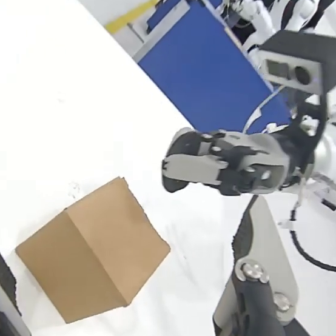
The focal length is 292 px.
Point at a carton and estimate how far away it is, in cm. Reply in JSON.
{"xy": [94, 256], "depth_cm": 20.5}
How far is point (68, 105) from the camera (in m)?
0.392
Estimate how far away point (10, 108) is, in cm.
31.7
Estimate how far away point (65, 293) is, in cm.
23.4
